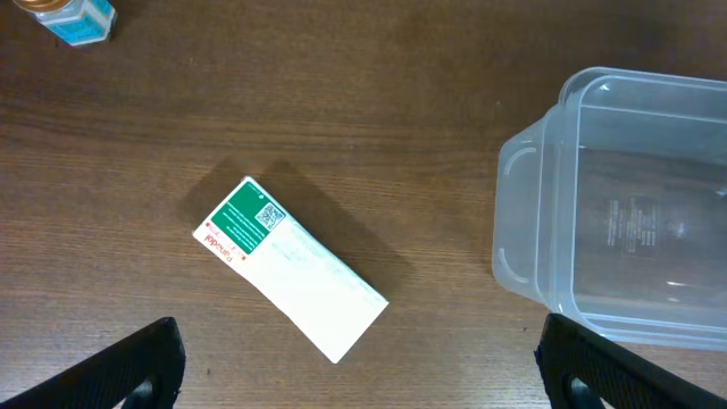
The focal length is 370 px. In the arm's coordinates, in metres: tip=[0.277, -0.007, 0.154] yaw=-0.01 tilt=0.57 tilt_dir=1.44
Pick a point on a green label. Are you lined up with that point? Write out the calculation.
Green label: pixel (248, 216)
Where the gripper would land: (346, 283)
Error right in the picture: about -0.061 m
Error up in the picture: about 0.040 m
Picture right, in the arm's axes = (cos(yaw), sin(yaw)) = (cos(-0.01), sin(-0.01)) = (1.000, -0.010)
Picture up, in the arm's axes = (-sin(yaw), cos(yaw)) = (0.010, 1.000)
Move = error right * picture right + error up * picture up = -0.061 * (1.000, -0.010) + 0.040 * (0.010, 1.000) = (-0.061, 0.041) m
Goal = tip + move = (0.277, -0.007) + (-0.061, 0.041) = (0.216, 0.034) m
Length of the move = sqrt((-0.061)^2 + 0.041^2) = 0.073 m
Lined up (within 0.02 m)? 0.073 >= 0.02, so no
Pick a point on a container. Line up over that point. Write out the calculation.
Container: pixel (609, 242)
Where the gripper would land: (346, 283)
Error right in the picture: about 0.200 m
Error up in the picture: about 0.026 m
Picture right, in the arm's axes = (cos(yaw), sin(yaw)) = (cos(-0.01), sin(-0.01)) = (1.000, -0.010)
Picture up, in the arm's axes = (-sin(yaw), cos(yaw)) = (0.010, 1.000)
Move = error right * picture right + error up * picture up = 0.200 * (1.000, -0.010) + 0.026 * (0.010, 1.000) = (0.200, 0.024) m
Goal = tip + move = (0.277, -0.007) + (0.200, 0.024) = (0.477, 0.017) m
Length of the move = sqrt(0.200^2 + 0.024^2) = 0.201 m
Lined up already (within 0.02 m)? 0.201 >= 0.02, so no
